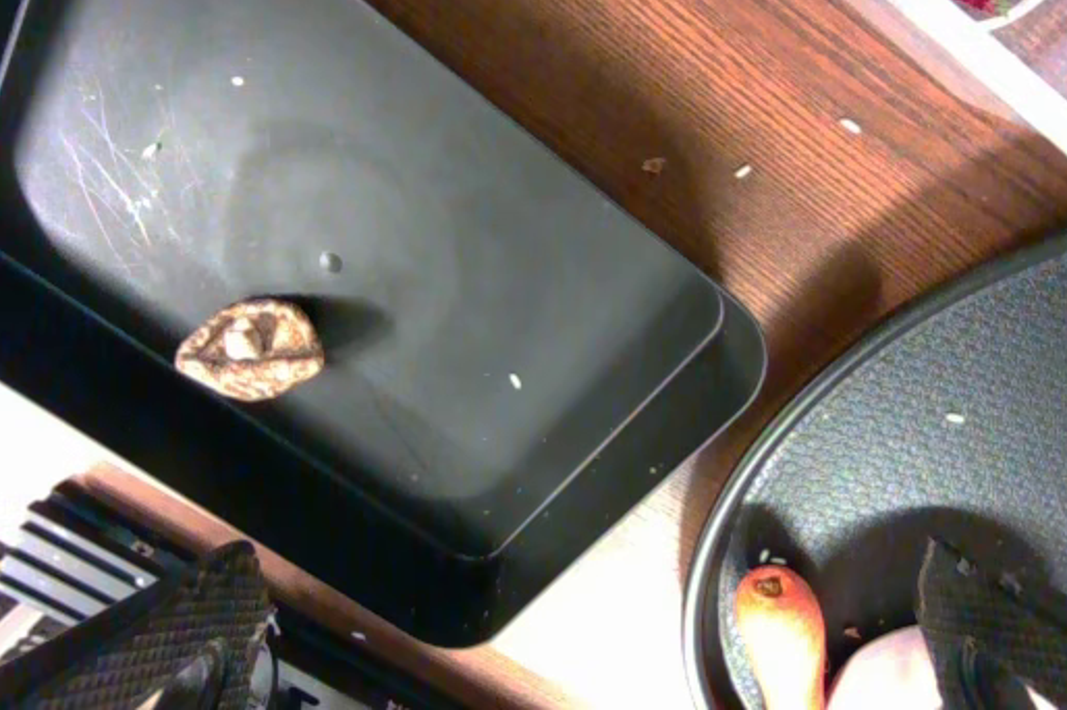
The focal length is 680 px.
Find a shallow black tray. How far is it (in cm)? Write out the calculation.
Location: (233, 135)
Opposite edges: (164, 479), (429, 59)
Size in pixels = √((429 − 164)² + (479 − 59)²) = 497 px
Physical size ≈ 17.6 cm
Depth = focal length × physical size / size in pixels = 680 × 17.6 / 497 = 24.1 cm
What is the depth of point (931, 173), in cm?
21.6
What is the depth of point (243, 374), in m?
0.233
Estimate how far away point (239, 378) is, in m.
0.233
